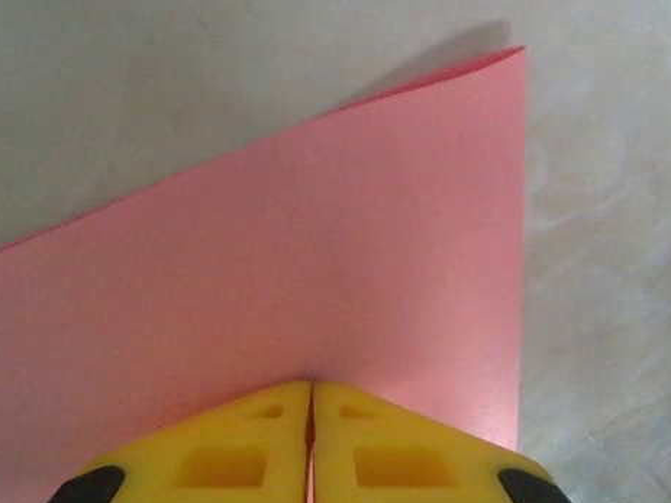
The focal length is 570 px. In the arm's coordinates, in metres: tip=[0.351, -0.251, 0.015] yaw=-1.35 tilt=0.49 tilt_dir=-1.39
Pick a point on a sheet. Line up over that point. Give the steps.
Sheet: at (287, 254)
Spot straight below the gripper: (309, 405)
Offset right in the picture ≈ -0.004 m
Offset up in the picture ≈ 0.032 m
Picture right, in the arm's axes = (cos(yaw), sin(yaw)) = (cos(-1.35), sin(-1.35)) = (0.219, -0.976)
Picture up, in the arm's axes = (-sin(yaw), cos(yaw)) = (0.976, 0.219)
Move = offset right × picture right + offset up × picture up = -0.004 × (0.219, -0.976) + 0.032 × (0.976, 0.219) = (0.030, 0.011) m
Target = tip + move = (0.351, -0.251) + (0.030, 0.011) = (0.381, -0.240) m
Length of the move = √(0.030² + 0.011²) = 0.032 m
Lined up before the move (within 0.02 m)? 0.032 ≥ 0.02, so no
